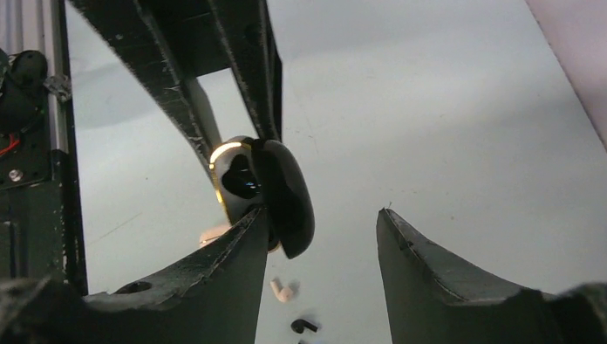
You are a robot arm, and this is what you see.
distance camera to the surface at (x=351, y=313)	17.4 inches
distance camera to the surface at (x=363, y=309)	17.4 inches
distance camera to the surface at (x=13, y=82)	19.1 inches
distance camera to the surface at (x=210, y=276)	3.2 inches
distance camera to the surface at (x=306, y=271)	18.0 inches
